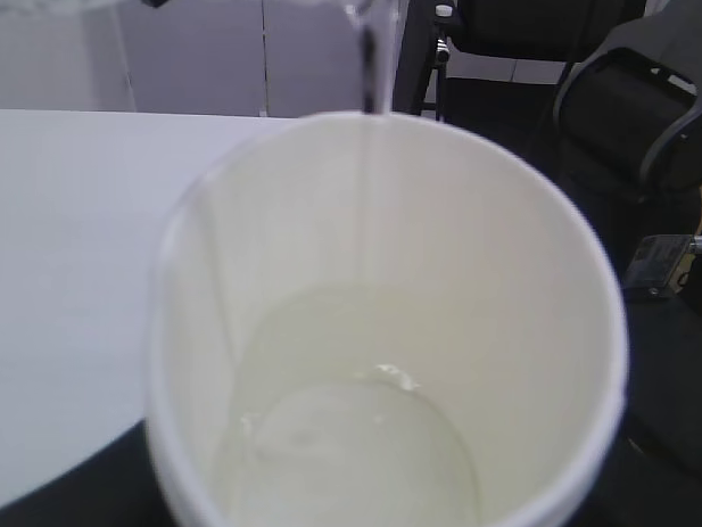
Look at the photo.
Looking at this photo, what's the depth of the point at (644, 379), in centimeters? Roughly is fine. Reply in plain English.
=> The point at (644, 379) has a depth from the camera of 39 centimeters.
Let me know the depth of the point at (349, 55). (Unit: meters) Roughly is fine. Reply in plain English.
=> From the viewpoint of this photo, the point at (349, 55) is 1.74 meters away.
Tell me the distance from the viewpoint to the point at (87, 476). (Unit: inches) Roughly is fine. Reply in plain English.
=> In this image, the depth of the point at (87, 476) is roughly 3 inches.
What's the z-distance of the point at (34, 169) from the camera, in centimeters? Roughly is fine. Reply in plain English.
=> The estimated depth of the point at (34, 169) from the camera is 55 centimeters.
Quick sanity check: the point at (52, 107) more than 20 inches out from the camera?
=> yes
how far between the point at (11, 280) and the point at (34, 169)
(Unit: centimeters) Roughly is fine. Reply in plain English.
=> The Euclidean distance from the point at (11, 280) to the point at (34, 169) measures 17 centimeters.
